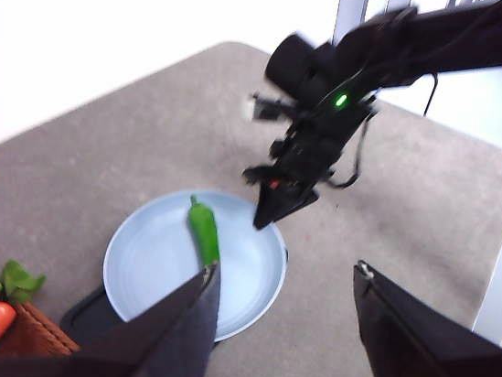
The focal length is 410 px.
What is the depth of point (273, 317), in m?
0.528
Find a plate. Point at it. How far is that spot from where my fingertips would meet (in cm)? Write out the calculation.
Where the fingertips would meet: at (288, 275), depth ~ 13.3 cm
Plate: at (150, 257), depth ~ 56.8 cm
Forward = object depth - fingertip depth = 56.8 - 13.3 = 43.5 cm
Right of the fingertips ~ -18.8 cm
Down from the fingertips ~ 6.3 cm
Total distance = sqrt(forward**2 + right**2 + down**2) = sqrt(43.5**2 + (-18.8)**2 + 6.3**2) = 47.8 cm
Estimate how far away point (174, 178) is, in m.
0.698
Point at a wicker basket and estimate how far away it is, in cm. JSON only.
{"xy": [32, 335], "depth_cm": 43.1}
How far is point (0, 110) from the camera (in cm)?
69.7
